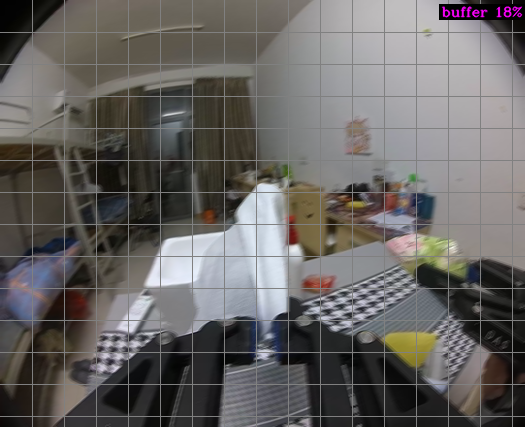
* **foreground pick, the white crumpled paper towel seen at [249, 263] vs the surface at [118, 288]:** the white crumpled paper towel seen at [249, 263]
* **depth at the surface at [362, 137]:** 139 cm
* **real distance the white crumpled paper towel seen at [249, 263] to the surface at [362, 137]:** 169 cm
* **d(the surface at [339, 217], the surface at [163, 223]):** 347 cm
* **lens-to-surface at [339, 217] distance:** 105 cm
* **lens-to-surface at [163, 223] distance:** 359 cm
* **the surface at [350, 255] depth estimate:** 62 cm
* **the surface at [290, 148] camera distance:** 259 cm
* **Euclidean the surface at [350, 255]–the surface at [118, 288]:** 209 cm
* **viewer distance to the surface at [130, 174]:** 281 cm
